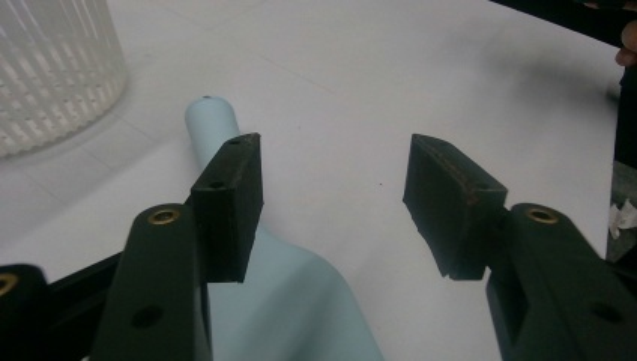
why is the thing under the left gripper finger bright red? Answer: it's not red, it's pale blue
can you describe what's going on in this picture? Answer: a dark two-fingered gripper is open above a white surface, with a smooth pale blue object that has a narrow handle-like end beneath it. a white plastic basket with slots sits in the upper left corner. at the right edge there's a bit of someone's hand near a dark object.
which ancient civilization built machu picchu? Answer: machu picchu was built by the inca in the 15th century.
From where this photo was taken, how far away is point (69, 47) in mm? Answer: 176 millimetres
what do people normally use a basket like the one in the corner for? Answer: holding or storing things
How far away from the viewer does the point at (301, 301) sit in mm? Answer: 128 millimetres
